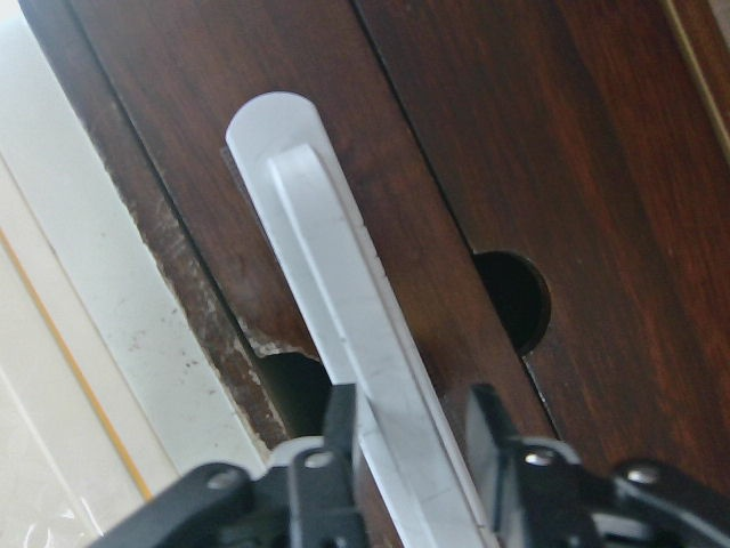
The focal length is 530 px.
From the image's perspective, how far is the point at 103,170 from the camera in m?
0.17

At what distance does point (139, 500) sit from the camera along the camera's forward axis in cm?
17.3

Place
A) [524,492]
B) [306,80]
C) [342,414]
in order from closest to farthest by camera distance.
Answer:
[524,492], [342,414], [306,80]

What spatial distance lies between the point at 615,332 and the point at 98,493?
0.18 metres

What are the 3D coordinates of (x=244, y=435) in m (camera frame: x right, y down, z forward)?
(-0.042, 0.053, 0.174)

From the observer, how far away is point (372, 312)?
0.449 feet

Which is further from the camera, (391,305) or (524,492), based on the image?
(391,305)

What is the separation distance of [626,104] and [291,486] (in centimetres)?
15.7

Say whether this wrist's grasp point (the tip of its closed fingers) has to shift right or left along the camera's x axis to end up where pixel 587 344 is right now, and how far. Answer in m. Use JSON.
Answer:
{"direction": "right", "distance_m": 0.060}

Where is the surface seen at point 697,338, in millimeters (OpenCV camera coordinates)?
(111, 23, 183)

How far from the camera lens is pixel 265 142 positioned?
0.499 feet

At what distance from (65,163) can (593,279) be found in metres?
0.17

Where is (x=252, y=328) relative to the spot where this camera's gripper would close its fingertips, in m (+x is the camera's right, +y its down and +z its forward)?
(-0.049, -0.021, 0.008)

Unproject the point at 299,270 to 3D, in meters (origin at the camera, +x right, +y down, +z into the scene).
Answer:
(-0.020, -0.001, 0.141)

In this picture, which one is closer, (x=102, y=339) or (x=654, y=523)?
(x=654, y=523)

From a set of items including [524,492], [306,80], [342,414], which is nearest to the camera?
[524,492]

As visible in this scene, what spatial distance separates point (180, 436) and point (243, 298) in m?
0.05

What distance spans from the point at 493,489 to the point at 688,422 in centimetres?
10.3

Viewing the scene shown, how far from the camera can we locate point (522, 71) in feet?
0.56

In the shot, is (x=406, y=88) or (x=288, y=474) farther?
(x=406, y=88)

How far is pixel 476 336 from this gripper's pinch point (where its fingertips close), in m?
0.03

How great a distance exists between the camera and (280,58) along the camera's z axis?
0.16 metres

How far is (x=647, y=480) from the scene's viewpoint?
0.10m

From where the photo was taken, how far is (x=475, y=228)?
0.17 meters

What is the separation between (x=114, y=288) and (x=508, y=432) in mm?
125

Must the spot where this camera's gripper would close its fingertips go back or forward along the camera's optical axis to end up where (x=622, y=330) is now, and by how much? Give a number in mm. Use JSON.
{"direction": "forward", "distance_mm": 21}

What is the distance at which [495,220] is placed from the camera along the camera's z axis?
0.17m
